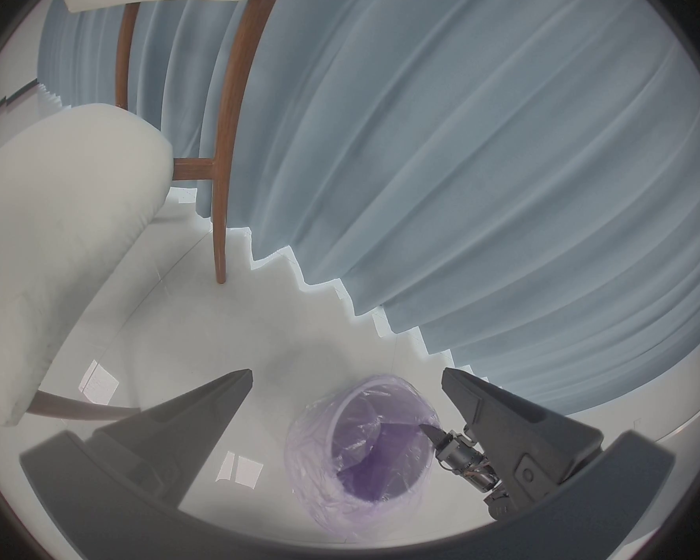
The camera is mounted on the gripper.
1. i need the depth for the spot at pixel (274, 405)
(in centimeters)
Around 46.9 centimeters.
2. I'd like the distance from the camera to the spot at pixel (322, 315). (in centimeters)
The spot at pixel (322, 315) sits about 68.0 centimeters away.
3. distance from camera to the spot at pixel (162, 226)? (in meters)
About 0.490 meters.
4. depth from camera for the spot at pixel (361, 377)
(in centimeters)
The spot at pixel (361, 377) sits about 65.5 centimeters away.
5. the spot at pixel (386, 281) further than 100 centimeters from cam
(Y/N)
N.
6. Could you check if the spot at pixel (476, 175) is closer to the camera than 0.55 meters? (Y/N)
Y.
